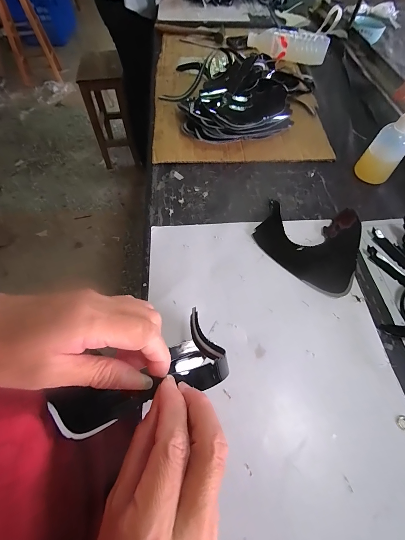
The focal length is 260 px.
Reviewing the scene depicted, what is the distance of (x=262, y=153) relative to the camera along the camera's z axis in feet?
1.862

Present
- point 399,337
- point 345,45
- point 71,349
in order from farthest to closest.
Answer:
point 345,45, point 399,337, point 71,349

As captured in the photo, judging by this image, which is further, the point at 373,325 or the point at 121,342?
the point at 373,325

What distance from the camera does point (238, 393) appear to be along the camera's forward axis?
32.3 cm

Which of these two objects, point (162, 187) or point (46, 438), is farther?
point (162, 187)

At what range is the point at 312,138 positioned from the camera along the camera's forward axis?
0.599 meters

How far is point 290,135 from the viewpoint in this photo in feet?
1.971

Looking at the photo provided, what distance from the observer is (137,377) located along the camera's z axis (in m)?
0.178

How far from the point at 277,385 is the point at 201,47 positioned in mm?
1034

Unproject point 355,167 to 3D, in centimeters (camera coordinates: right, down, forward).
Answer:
(31.1, -20.9, 53.6)

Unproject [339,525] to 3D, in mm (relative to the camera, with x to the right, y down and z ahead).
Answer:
(136, 253, 262)

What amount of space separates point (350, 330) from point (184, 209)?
33.2 cm

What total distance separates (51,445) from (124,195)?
4.837 feet

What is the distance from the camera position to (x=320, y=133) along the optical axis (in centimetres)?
61.1

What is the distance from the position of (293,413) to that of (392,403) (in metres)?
0.122

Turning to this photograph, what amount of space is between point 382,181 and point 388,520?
52.6cm

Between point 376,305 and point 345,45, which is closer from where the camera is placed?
point 376,305

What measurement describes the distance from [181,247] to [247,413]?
0.256m

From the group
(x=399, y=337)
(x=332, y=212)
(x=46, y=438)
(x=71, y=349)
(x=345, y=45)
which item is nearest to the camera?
(x=71, y=349)

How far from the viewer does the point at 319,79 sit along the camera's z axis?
0.768m

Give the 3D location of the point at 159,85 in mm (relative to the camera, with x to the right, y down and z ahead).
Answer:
(-123, -523, 748)

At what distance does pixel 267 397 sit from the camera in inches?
12.61

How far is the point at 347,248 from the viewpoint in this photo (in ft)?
1.419
